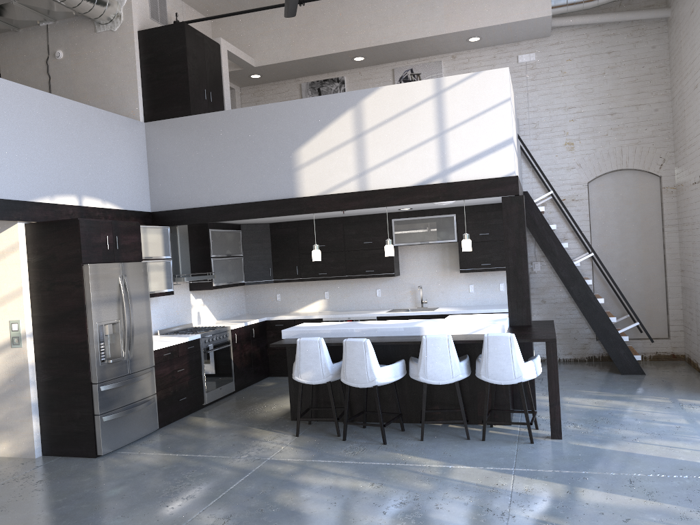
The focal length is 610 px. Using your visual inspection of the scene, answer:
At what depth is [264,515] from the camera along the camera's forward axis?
4026 mm

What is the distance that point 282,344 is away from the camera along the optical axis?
5.95 metres

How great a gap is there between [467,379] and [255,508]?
2509mm

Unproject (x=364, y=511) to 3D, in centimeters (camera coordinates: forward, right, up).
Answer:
(398, 10, -157)

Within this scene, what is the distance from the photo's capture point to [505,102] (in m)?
6.16

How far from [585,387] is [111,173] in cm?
594

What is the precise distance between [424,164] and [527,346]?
2171mm

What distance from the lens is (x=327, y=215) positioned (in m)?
8.46

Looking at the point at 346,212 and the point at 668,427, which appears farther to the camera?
the point at 346,212

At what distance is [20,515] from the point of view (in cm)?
428

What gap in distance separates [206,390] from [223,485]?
8.97 ft

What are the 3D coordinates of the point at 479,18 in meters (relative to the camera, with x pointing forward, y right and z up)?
(8.04, 1.72, 3.35)

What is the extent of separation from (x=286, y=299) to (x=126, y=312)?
152 inches

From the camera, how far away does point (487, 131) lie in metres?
6.23

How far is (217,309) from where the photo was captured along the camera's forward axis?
888cm

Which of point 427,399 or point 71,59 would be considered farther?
point 71,59

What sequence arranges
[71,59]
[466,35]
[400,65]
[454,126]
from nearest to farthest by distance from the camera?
[454,126] → [71,59] → [466,35] → [400,65]

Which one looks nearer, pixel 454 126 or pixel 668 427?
pixel 668 427

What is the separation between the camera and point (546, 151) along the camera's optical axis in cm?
863

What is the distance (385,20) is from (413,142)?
289cm

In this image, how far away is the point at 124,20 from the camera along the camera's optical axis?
7.45 metres

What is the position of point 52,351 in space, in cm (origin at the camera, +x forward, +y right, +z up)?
(562, -276, -73)

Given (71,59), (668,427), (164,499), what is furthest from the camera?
(71,59)
